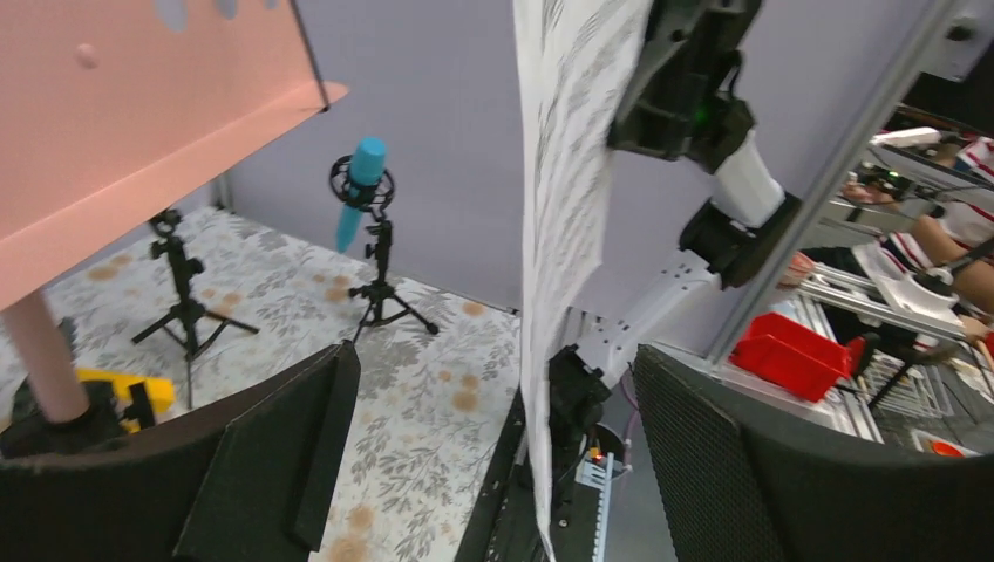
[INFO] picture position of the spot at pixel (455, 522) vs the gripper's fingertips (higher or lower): lower
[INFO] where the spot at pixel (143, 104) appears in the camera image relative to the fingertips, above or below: above
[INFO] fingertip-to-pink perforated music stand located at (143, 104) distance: 7.8 inches
